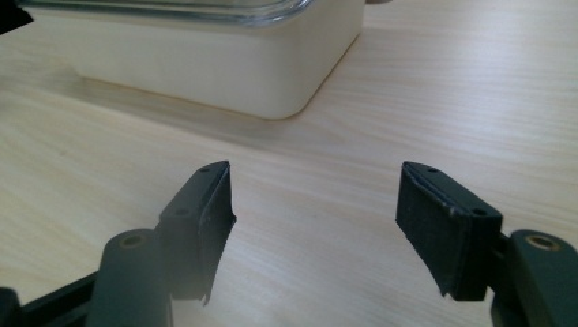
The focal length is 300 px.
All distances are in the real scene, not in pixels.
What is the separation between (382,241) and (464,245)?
0.082 metres

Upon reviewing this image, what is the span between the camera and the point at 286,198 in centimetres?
17.4

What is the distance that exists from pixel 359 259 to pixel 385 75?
161 millimetres

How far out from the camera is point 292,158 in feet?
0.638

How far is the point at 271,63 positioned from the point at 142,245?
6.09 inches

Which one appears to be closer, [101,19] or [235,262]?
[235,262]

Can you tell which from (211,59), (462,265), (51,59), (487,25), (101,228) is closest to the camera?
(462,265)

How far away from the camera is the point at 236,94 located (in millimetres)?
229

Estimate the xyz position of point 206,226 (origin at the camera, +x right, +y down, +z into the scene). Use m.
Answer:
(-0.020, 0.016, 0.073)

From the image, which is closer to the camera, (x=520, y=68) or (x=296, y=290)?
(x=296, y=290)

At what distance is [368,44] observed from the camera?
0.916 feet

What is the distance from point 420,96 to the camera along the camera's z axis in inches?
8.56

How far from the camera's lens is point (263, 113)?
0.733ft

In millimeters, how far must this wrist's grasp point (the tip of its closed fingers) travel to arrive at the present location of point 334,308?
61

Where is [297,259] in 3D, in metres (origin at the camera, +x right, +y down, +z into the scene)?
(0.005, 0.048, 0.147)

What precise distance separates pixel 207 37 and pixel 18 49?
1.351 ft

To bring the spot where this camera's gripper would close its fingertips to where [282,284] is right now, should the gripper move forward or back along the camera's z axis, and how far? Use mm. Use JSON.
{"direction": "forward", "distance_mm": 28}

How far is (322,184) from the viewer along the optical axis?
6.94 inches

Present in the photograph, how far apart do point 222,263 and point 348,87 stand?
0.163 meters

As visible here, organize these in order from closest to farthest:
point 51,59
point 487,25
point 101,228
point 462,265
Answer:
point 462,265 → point 101,228 → point 487,25 → point 51,59

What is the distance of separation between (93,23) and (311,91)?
0.654 ft

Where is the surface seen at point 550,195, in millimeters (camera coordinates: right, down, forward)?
(133, 17, 149)

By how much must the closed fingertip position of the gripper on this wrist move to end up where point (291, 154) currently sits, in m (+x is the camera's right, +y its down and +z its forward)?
(-0.007, -0.012, 0.085)

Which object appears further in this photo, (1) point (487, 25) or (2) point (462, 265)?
(1) point (487, 25)

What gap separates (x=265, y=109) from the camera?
22.1 centimetres

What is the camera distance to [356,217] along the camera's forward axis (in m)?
0.158

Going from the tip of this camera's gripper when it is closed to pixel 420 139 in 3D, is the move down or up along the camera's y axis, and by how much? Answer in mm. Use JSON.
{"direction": "up", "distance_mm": 21}
